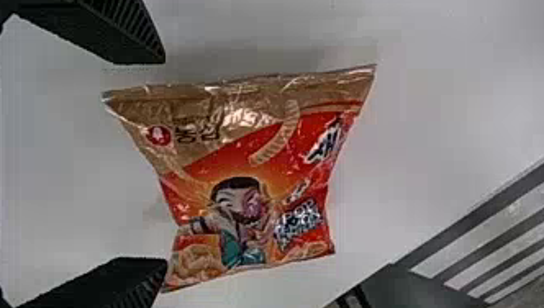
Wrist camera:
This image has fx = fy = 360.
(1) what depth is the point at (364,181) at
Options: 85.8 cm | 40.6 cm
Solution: 40.6 cm
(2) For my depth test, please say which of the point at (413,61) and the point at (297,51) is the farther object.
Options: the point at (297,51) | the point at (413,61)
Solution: the point at (413,61)
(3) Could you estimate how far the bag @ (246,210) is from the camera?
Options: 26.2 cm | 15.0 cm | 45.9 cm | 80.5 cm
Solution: 26.2 cm
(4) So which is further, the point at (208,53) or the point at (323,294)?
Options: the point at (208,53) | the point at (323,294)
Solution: the point at (323,294)
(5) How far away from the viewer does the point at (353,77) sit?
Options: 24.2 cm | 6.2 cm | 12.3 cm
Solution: 24.2 cm
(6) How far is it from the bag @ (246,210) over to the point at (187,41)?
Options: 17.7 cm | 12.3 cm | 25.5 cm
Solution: 12.3 cm
